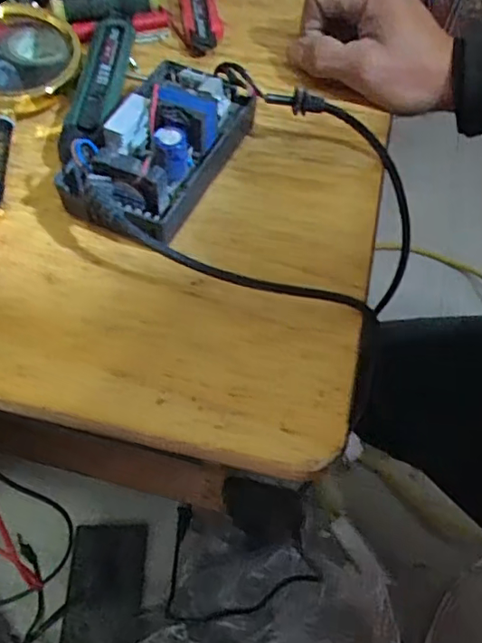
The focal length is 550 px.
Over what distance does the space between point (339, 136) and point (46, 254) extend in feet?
0.679

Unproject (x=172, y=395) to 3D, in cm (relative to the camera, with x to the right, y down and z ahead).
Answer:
(-3.4, 3.7, 27.2)

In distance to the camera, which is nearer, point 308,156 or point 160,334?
point 160,334

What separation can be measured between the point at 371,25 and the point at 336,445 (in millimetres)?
278

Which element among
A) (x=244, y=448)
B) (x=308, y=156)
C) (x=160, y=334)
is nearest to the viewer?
(x=244, y=448)

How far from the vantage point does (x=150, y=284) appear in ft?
0.997

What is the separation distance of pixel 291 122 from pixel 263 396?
201 mm

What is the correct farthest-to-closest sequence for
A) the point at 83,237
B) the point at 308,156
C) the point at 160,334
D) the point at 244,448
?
the point at 308,156 → the point at 83,237 → the point at 160,334 → the point at 244,448

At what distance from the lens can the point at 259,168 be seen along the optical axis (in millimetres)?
358

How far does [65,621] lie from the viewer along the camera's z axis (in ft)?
2.224

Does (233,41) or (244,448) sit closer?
(244,448)

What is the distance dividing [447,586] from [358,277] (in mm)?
577

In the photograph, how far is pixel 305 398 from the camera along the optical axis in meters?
0.274

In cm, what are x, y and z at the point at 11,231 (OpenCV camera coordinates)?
(-13.4, -5.2, 32.0)

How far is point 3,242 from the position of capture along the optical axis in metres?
0.316

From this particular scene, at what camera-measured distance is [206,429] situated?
0.864 ft

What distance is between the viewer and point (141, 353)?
0.927 ft

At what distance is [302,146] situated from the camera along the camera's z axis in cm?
36.9

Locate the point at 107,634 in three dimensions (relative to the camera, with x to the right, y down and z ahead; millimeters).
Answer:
(-169, 395, 687)

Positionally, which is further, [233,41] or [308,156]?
[233,41]

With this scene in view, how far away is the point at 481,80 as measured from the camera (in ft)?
1.239

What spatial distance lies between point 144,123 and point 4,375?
159mm

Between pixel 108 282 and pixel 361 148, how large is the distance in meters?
0.190
